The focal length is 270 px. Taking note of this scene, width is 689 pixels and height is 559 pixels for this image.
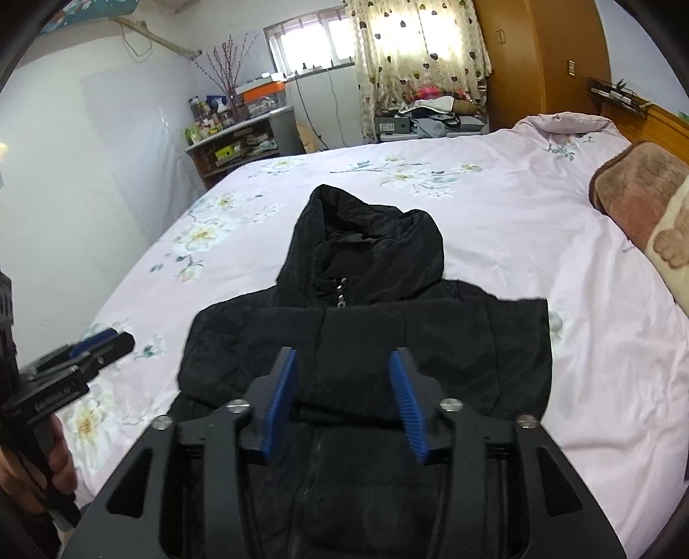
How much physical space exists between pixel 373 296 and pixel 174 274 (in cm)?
50.3

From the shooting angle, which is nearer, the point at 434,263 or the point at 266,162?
the point at 434,263

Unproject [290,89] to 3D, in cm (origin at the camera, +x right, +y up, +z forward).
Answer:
(-37.8, 147.7, 152.9)

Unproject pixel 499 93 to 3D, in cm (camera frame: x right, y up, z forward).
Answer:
(100.4, 124.7, 111.8)

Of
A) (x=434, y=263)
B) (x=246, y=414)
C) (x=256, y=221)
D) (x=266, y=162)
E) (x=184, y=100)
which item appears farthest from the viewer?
(x=184, y=100)

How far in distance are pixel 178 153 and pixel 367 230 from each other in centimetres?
169.4

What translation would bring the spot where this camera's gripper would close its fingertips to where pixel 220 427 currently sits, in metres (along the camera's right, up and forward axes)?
(-0.037, -0.004, -0.065)

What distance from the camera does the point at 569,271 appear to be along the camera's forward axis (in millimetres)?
338

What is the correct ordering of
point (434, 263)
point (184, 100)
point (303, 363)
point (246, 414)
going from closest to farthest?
point (246, 414) < point (303, 363) < point (434, 263) < point (184, 100)

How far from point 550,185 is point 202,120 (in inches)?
83.03

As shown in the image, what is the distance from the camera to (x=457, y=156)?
2.527 ft

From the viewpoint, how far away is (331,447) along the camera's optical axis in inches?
9.46

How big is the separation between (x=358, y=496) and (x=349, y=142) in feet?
6.82

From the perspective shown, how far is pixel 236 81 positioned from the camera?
4.558 ft

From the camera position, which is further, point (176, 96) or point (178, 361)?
point (176, 96)

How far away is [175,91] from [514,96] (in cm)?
223.7

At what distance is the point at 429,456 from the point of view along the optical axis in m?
0.06

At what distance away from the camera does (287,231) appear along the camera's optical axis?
60.6cm

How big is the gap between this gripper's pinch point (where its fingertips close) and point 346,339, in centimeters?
15.9

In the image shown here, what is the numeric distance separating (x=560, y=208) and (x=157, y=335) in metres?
0.95

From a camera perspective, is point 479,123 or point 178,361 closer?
point 178,361

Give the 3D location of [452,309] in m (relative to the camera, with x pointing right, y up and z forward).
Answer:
(0.121, -0.022, 0.273)

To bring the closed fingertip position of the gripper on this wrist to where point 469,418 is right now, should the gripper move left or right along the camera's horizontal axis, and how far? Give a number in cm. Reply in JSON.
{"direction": "right", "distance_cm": 3.7}

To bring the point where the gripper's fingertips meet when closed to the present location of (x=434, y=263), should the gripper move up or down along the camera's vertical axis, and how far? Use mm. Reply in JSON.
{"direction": "up", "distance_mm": 73}

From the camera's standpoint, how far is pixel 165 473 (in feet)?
0.14

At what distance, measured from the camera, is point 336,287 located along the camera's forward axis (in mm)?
388

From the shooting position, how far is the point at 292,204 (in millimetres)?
707
